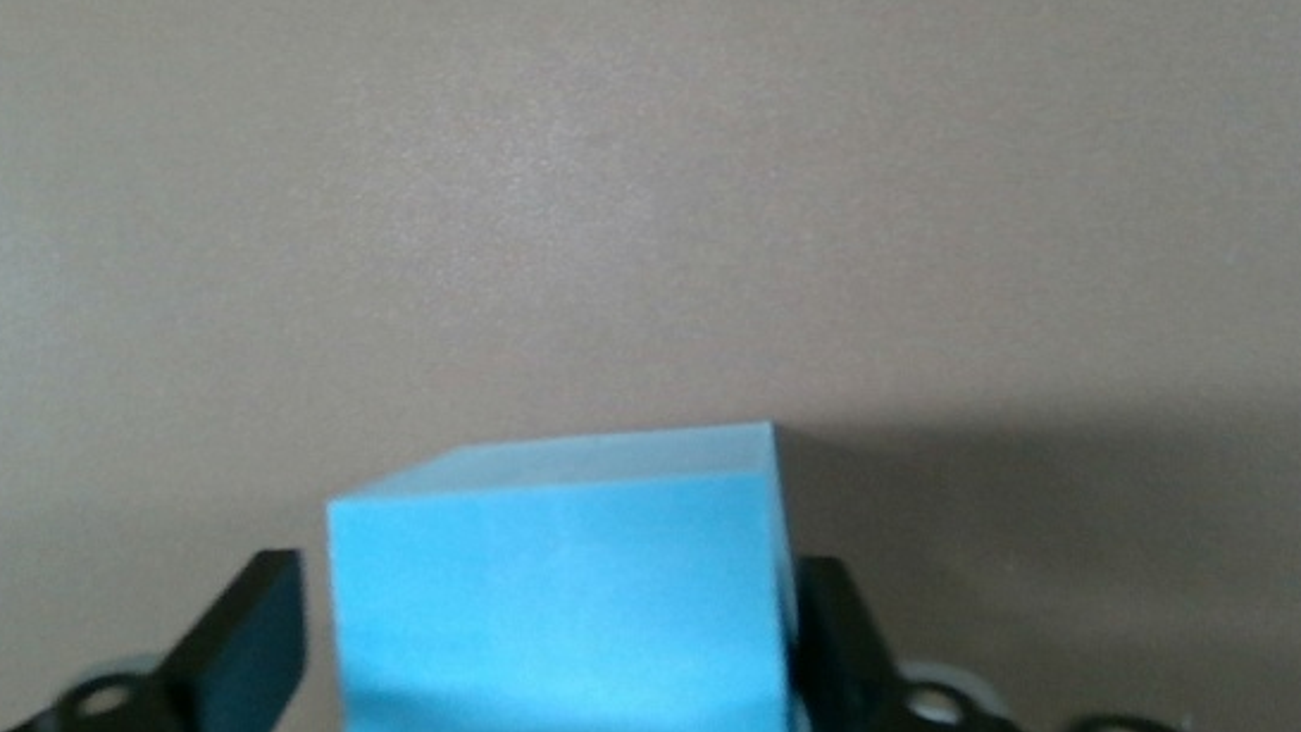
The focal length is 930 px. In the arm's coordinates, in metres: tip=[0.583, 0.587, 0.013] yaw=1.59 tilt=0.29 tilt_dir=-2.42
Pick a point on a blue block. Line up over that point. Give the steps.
Blue block: at (553, 613)
Going straight down, the gripper lands at: (557, 582)
Offset right in the picture: about 0.011 m
Offset up in the picture: about 0.008 m, ignoring height (the point only appears below the landing spot because of the viewpoint)
Picture right, in the arm's axes = (cos(yaw), sin(yaw)) = (cos(1.59), sin(1.59)) = (-0.019, 1.000)
Picture up, in the arm's axes = (-sin(yaw), cos(yaw)) = (-1.000, -0.019)
Move = offset right * picture right + offset up * picture up = 0.011 * (-0.019, 1.000) + 0.008 * (-1.000, -0.019) = (-0.008, 0.011) m
Target = tip + move = (0.583, 0.587) + (-0.008, 0.011) = (0.575, 0.598) m
Distance to move = sqrt((-0.008)^2 + 0.011^2) = 0.014 m
Already lined up (within 0.02 m)? 0.014 < 0.02, so yes
